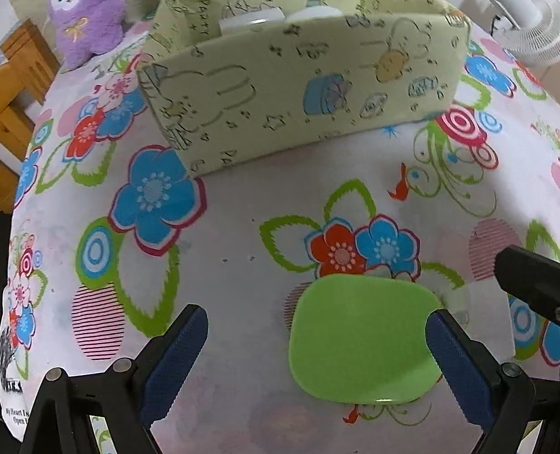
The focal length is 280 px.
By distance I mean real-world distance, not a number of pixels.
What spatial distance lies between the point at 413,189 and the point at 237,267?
0.126 metres

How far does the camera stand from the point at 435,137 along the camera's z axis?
18.8 cm

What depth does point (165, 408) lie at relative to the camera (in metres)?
0.070

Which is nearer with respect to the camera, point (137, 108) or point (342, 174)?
point (342, 174)

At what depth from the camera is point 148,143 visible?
21.2 cm

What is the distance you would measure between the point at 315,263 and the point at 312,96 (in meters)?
0.097

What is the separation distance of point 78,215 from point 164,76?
15.9 centimetres

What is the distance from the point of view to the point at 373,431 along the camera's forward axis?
0.120m

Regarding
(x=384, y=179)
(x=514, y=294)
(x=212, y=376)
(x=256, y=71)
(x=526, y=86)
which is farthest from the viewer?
(x=526, y=86)

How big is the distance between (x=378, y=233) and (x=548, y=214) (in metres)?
0.165

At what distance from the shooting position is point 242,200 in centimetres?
18.1

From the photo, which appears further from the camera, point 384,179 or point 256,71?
point 384,179

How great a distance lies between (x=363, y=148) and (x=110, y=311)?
8.45 inches

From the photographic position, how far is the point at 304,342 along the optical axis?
13.9 centimetres

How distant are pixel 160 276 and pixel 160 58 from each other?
12.8 cm

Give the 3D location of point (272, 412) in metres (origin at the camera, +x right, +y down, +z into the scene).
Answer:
(-0.007, 0.104, 0.131)

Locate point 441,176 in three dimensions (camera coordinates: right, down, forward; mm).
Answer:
(116, -38, 174)

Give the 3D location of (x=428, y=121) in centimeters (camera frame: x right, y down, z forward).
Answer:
(12.0, -8.9, 19.4)

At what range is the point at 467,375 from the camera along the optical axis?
0.064 metres

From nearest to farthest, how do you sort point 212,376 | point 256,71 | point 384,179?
point 256,71 → point 212,376 → point 384,179

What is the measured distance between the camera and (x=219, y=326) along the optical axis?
0.502ft

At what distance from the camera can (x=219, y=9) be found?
187mm

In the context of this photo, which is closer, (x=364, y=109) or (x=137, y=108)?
(x=364, y=109)
